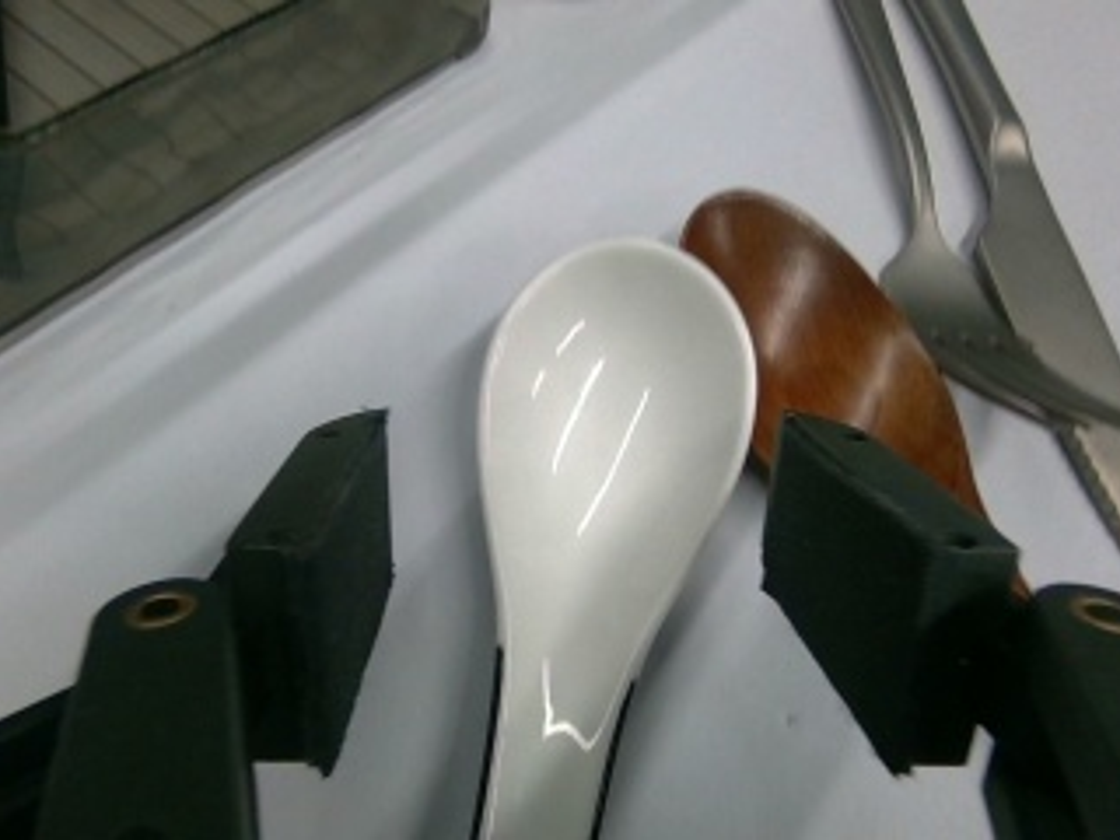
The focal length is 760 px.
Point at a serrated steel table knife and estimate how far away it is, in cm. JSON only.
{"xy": [1027, 257], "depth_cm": 16.2}
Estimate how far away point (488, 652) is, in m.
0.117
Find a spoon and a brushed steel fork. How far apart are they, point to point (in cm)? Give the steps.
Spoon: pixel (621, 376), depth ≈ 11.5 cm
Brushed steel fork: pixel (981, 351), depth ≈ 14.8 cm
Offset in the image plane ≈ 7.5 cm
Depth offset = 14.8 − 11.5 = 3.3 cm
Total distance = √(offset in the image plane² + depth offset²) = √(7.5² + 3.3²) = 8.2 cm
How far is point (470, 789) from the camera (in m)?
0.108
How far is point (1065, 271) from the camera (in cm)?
16.1
